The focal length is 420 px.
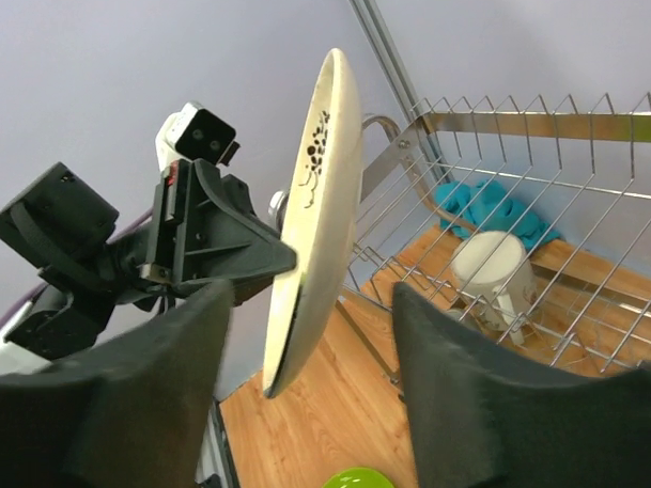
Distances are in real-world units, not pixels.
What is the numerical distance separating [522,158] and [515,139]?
3.8 centimetres

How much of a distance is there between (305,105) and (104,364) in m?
0.76

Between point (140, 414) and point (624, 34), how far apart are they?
544 mm

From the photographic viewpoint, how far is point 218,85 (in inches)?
27.87

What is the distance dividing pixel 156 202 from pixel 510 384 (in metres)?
0.29

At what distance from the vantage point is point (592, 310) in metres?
0.62

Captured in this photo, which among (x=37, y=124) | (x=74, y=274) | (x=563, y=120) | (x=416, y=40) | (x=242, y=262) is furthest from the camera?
(x=416, y=40)

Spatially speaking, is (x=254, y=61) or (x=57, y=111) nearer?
(x=57, y=111)

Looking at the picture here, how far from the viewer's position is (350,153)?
0.14 m

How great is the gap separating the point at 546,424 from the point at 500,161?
75.1cm

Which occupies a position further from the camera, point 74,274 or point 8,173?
point 8,173

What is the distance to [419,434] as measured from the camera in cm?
10.8

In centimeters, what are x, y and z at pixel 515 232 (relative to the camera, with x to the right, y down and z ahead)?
(32.9, -2.1, 71.3)

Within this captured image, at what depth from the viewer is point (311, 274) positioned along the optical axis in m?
0.14

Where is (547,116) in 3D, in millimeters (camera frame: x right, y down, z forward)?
(213, -122, 391)

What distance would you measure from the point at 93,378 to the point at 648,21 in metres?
0.53

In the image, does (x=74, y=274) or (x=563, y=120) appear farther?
(x=563, y=120)

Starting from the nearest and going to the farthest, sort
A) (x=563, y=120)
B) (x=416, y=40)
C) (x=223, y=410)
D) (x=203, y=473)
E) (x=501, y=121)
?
(x=563, y=120), (x=501, y=121), (x=416, y=40), (x=203, y=473), (x=223, y=410)

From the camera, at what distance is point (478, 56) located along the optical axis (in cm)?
61.2

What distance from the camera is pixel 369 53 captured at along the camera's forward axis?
2.594 ft

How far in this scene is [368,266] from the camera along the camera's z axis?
0.96 meters

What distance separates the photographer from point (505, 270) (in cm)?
55.1

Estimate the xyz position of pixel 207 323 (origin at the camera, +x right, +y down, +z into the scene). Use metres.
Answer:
(-0.034, 0.023, 0.121)
